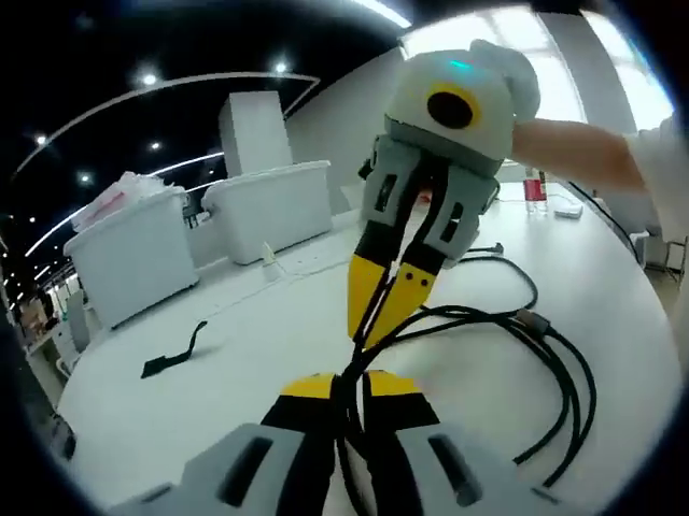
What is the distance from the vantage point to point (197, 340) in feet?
0.81

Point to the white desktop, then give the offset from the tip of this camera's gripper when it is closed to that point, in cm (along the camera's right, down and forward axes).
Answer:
(248, 323), offset (-13.7, 3.1, 14.9)

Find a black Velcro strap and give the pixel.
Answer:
(163,363)

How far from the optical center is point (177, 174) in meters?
3.68

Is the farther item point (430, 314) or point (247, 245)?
point (247, 245)

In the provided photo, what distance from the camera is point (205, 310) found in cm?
34.6

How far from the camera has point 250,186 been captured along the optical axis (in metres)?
0.54

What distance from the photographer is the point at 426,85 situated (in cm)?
7.8

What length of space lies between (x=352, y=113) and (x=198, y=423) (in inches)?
131.02

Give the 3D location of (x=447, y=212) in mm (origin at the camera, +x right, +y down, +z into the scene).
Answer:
(56, -30, 124)

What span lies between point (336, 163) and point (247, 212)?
3.00m

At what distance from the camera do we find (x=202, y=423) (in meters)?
0.12

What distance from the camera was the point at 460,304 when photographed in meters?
0.21

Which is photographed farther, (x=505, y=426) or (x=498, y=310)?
(x=498, y=310)

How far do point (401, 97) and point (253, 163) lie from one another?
9.377 ft

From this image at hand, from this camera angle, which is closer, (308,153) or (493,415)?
(493,415)

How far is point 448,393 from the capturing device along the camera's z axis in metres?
0.12

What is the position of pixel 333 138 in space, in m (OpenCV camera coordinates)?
(-0.291, -1.882, 3.074)

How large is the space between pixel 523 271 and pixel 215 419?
0.35 metres
